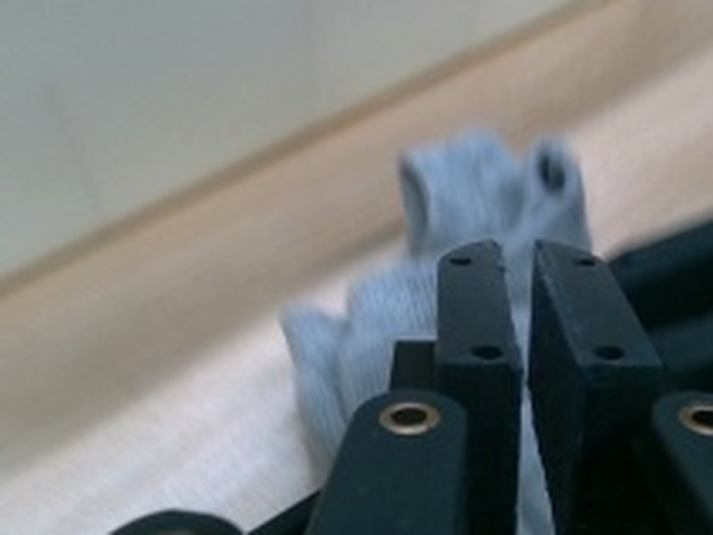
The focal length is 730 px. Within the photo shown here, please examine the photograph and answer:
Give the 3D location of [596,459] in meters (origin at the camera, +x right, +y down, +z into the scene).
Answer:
(0.024, 0.019, 0.069)

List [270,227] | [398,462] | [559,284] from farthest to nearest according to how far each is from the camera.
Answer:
[270,227]
[559,284]
[398,462]

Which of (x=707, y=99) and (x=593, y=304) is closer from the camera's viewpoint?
(x=593, y=304)

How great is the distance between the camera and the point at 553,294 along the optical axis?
82 mm

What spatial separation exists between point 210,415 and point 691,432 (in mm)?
105

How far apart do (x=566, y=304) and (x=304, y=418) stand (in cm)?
7.6

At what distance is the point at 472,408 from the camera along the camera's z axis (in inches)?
2.82

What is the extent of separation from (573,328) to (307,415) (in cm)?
6.9

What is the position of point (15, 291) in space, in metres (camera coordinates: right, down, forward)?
(-0.073, 0.005, 0.167)

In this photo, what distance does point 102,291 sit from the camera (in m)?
0.167

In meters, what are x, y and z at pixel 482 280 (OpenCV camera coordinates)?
(0.015, 0.002, 0.086)

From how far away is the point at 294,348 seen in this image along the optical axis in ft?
0.465

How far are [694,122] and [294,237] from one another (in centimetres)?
12.5

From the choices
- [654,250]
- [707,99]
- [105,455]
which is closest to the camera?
[654,250]

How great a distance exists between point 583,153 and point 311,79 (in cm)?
7.8

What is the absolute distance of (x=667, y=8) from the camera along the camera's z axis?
0.812 feet

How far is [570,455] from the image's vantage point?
7.2 cm

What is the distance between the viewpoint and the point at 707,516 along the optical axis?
0.170 ft

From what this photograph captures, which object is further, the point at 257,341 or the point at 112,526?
the point at 257,341

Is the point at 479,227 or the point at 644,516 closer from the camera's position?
the point at 644,516

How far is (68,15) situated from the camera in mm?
131

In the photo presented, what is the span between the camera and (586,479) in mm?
70

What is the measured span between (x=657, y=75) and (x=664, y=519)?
0.191 m
